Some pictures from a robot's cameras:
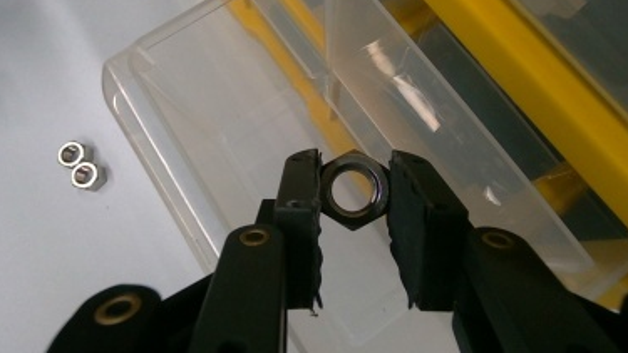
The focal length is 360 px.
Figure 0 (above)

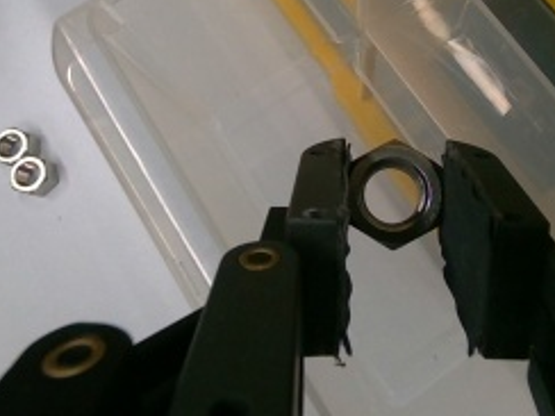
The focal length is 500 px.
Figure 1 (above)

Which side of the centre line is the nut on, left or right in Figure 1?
Left
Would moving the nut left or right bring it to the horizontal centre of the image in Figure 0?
Right
